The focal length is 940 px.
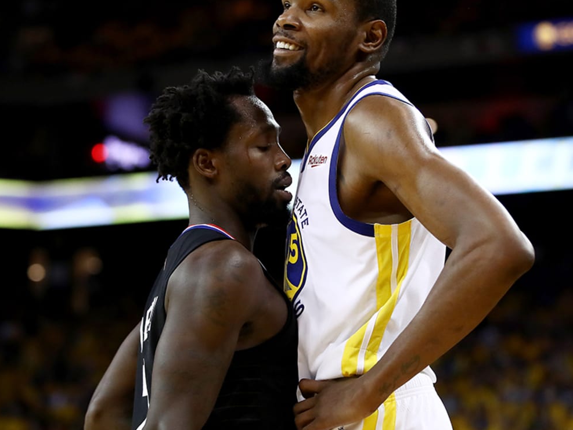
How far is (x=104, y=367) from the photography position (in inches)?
574

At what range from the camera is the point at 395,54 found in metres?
14.6

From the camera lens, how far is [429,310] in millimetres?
2417

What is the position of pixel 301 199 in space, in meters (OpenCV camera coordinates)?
(0.05, -0.05, 2.87)

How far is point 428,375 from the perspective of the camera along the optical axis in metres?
2.78

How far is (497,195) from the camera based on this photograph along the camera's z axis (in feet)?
45.4

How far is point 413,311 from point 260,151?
0.71 metres

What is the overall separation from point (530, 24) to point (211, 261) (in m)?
12.6

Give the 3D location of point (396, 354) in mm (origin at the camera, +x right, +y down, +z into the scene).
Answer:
(287, 363, 2458)

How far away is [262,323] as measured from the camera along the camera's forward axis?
271cm

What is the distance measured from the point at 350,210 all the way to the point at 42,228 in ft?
46.8

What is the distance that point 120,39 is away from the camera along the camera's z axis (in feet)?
55.9

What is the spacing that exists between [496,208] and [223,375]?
871mm

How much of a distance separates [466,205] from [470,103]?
1404 cm

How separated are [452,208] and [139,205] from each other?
13231 mm

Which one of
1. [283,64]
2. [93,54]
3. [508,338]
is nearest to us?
[283,64]

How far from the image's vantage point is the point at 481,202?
7.80 feet

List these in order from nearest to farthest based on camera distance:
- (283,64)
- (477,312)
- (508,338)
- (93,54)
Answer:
(477,312) → (283,64) → (508,338) → (93,54)

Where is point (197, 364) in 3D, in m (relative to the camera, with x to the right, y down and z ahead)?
(-0.24, 0.41, 2.55)

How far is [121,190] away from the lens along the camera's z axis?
51.2 ft

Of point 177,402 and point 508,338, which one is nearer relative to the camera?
point 177,402

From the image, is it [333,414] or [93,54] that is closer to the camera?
[333,414]

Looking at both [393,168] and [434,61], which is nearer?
[393,168]
